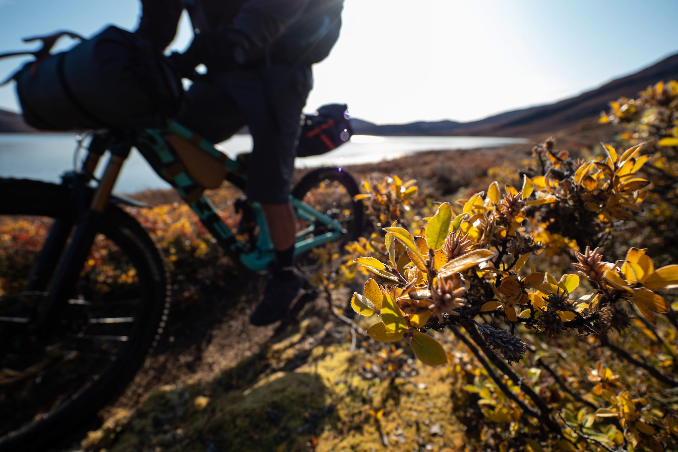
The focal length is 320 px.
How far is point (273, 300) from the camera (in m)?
1.016
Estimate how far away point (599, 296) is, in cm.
34.2
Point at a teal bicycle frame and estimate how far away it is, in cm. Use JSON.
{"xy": [236, 177], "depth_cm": 112.8}
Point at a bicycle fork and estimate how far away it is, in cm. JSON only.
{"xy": [80, 233], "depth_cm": 78.8}
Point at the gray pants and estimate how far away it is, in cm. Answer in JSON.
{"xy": [262, 117], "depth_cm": 88.5}
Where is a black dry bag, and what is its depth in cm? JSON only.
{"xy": [100, 85], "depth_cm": 70.8}
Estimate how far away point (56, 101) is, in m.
0.731
